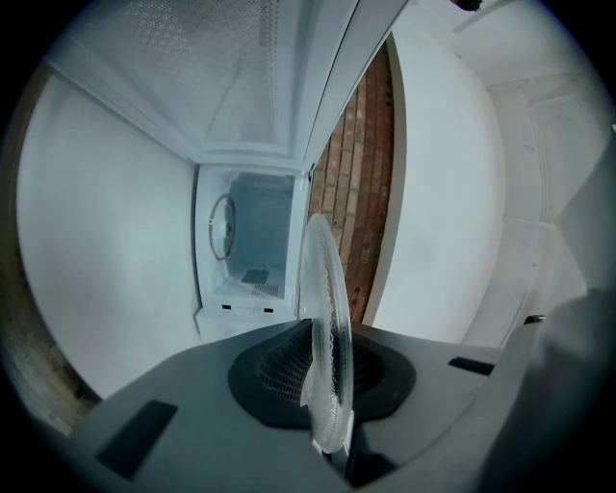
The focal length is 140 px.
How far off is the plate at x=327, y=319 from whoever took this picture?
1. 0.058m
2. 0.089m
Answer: 2
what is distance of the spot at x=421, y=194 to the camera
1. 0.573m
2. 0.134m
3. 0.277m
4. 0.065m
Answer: 1
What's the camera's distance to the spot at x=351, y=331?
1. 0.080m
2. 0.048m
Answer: 1
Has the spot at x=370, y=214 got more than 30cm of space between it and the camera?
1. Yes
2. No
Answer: 1
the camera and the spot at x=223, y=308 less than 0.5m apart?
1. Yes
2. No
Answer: 1
